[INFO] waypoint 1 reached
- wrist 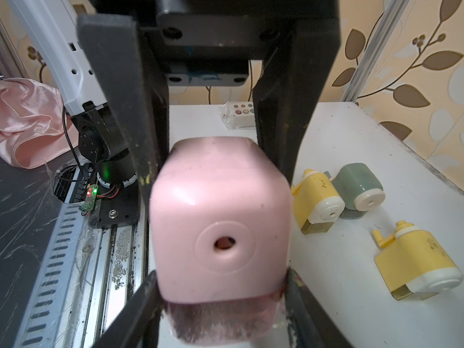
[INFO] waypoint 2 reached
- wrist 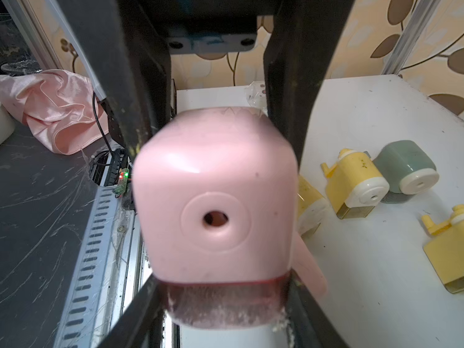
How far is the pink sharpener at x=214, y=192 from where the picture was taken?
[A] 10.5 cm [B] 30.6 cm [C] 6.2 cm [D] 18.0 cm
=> C
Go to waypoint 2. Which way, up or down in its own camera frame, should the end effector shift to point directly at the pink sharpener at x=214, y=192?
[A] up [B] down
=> A
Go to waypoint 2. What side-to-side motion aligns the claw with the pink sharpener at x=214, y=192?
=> left by 0.3 cm
